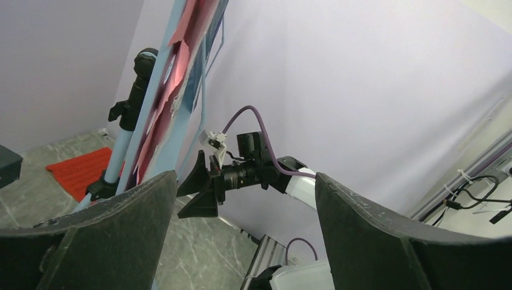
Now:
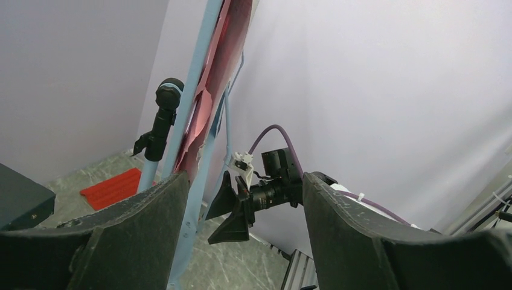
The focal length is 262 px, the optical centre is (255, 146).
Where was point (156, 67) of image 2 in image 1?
[134, 45]
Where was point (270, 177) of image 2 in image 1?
[244, 159]
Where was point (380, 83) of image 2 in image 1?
[352, 77]
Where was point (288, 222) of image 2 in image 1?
[260, 206]
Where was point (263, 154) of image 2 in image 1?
[238, 136]
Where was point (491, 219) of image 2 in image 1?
[441, 207]
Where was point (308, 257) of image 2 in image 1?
[276, 242]
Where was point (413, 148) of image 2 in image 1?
[379, 141]
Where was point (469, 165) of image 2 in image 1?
[426, 159]
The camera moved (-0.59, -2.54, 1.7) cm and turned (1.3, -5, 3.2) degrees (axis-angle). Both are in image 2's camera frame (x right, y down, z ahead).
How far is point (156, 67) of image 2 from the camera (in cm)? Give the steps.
In image 1: (134, 45)
Lens distortion: small
Without the rotation = (134, 45) rotated by (-1.3, 5, -3.2) degrees = (157, 61)
Shift in y = 61 - 67 = -6 px, too small to triangulate
Depth ≈ 85.3 cm
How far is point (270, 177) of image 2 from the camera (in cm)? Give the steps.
In image 1: (244, 159)
Lens distortion: small
Without the rotation = (244, 159) rotated by (-1.3, 5, -3.2) degrees = (268, 165)
Shift in y = 165 - 177 = -12 px
Pixels from centre = 165 - 146 = 19 px
Depth = (focal length · move down - pixels from centre · move ahead) / shift = (262 · (-2.54) - 19 · 1.7) / (-12) = (-665.48 - 32.3) / (-12) = -697.78 / (-12) = 58.1 cm
